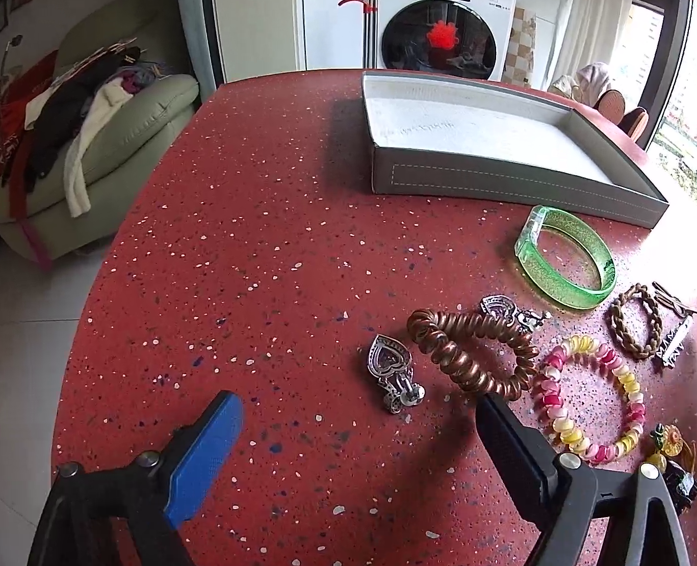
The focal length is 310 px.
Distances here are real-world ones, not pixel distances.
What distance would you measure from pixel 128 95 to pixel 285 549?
1.139 meters

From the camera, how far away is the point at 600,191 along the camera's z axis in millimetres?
176

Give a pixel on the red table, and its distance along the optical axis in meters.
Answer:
(252, 245), 0.176 meters

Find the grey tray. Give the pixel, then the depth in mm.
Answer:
(507, 184), 184 mm

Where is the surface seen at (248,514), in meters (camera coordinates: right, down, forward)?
(-0.039, 0.087, 0.091)

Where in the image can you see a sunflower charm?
(673, 441)

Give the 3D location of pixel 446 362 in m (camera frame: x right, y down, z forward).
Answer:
(0.036, 0.029, 0.108)

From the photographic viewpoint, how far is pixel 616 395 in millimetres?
110

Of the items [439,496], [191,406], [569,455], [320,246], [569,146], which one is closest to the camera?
[569,455]

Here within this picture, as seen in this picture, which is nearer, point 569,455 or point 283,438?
point 569,455

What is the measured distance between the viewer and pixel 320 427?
0.372 feet

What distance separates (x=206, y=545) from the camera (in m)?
0.081

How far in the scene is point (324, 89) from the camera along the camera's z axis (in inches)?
13.94

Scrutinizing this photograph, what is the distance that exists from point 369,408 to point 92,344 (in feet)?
0.527

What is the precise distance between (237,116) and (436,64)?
1151mm

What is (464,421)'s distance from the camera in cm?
11.2

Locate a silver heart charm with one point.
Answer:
(391, 365)

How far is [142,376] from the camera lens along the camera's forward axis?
12.6 cm

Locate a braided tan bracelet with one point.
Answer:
(635, 324)

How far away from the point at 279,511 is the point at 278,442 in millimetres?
28

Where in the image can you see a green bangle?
(566, 258)

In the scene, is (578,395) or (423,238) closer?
(578,395)

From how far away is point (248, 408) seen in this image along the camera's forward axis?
0.118 metres
